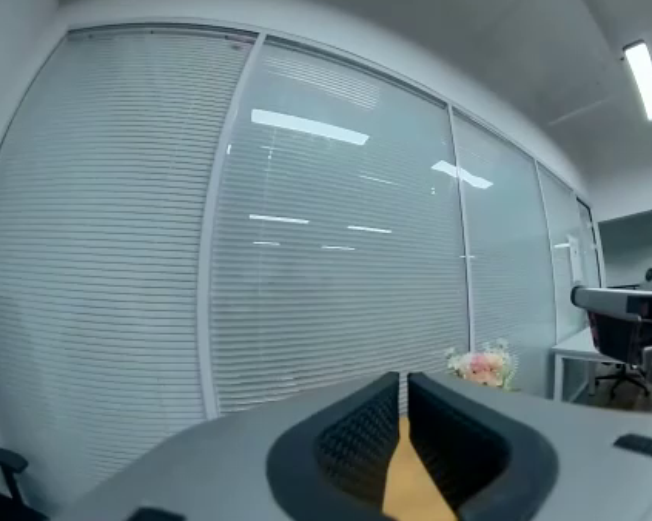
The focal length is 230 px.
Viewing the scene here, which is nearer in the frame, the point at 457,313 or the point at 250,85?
the point at 250,85

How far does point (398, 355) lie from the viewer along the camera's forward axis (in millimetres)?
851

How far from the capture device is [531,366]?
1060 millimetres

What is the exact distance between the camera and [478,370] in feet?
1.249

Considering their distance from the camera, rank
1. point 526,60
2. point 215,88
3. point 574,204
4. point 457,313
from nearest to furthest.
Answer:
point 215,88 < point 457,313 < point 526,60 < point 574,204

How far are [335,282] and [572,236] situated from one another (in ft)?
8.187

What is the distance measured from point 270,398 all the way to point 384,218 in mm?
782

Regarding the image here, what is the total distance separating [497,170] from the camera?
3.919 feet

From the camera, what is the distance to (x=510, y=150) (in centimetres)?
130.3

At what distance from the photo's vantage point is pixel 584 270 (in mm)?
1521

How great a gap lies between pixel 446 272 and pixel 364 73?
109.3 centimetres

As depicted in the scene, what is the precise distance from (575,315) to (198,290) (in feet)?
9.081

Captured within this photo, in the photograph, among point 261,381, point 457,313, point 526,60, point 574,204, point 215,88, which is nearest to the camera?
point 261,381

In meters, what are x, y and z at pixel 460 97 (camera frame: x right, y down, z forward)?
(0.832, -1.125, 1.198)

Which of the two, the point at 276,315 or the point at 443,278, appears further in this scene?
the point at 443,278

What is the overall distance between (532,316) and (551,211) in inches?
40.80

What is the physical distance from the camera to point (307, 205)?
84.5 cm

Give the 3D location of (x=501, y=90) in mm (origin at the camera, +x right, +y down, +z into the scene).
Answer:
(1488, -1615, 1434)

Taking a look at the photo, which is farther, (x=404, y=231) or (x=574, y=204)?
(x=574, y=204)

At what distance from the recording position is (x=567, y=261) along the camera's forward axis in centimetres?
138.0

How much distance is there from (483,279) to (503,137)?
1173 mm

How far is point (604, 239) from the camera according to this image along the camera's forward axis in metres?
1.818

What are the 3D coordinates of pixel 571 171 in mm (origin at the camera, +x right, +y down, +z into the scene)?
(2929, -1162, 1742)
